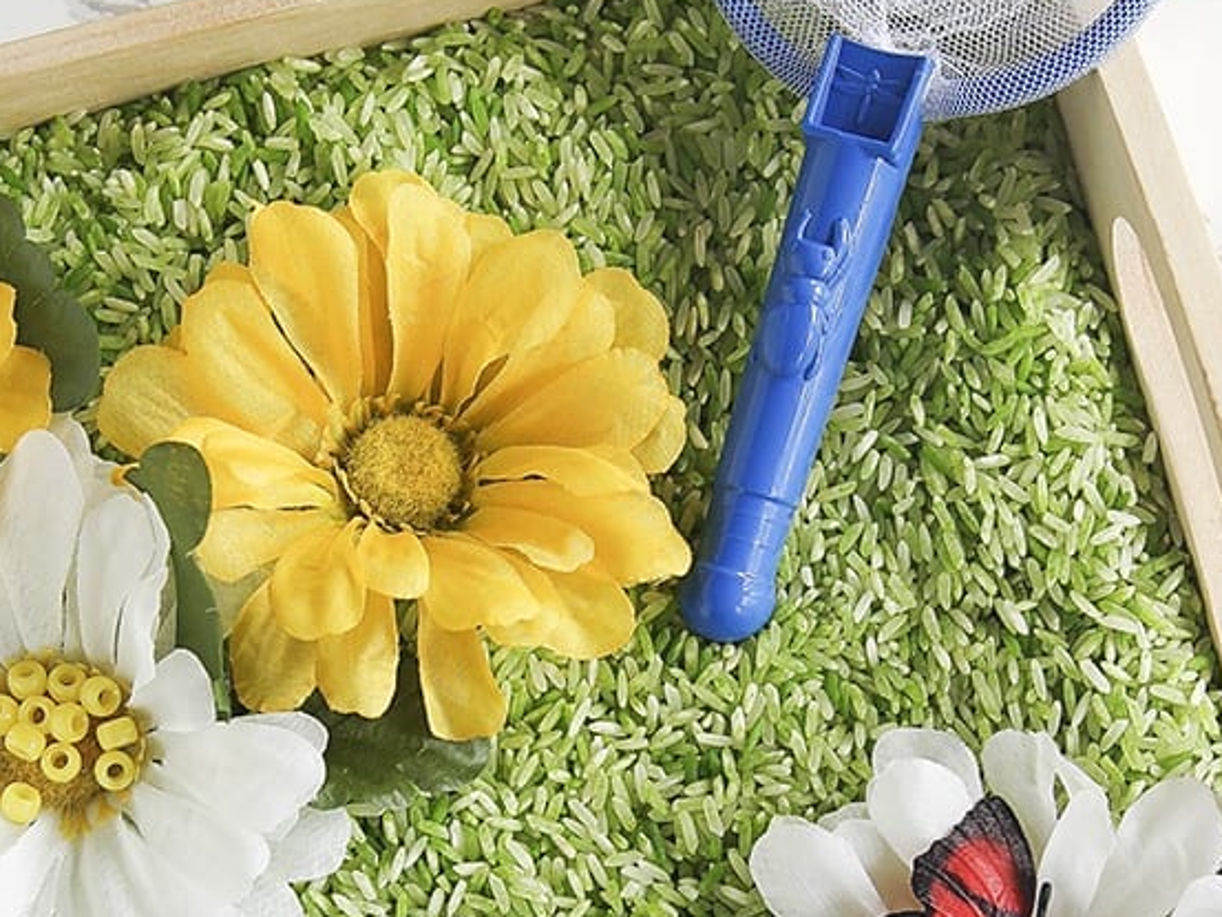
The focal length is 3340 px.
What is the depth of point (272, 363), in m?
0.53
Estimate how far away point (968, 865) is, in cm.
56.4
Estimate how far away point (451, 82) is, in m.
0.59
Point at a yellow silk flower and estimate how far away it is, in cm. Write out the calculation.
Pixel: (416, 445)
Opposite edges: (202, 290), (630, 608)
Size in pixels = sqrt((630 - 202)^2 + (608 - 290)^2) = 533 px
Physical size ≈ 8.5 cm
Depth = focal length * physical size / size in pixels = 3340 * 8.5 / 533 = 53.3 cm
